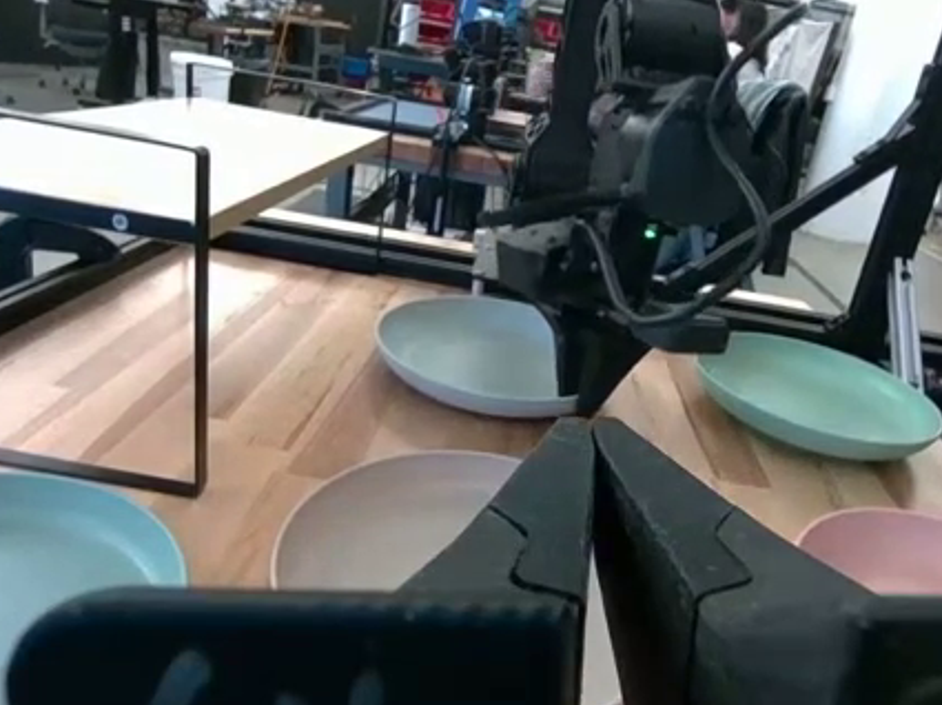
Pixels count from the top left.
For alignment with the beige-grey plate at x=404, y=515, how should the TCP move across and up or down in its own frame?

Left 80 millimeters, down 176 millimeters

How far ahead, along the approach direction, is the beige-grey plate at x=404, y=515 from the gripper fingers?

237 millimeters

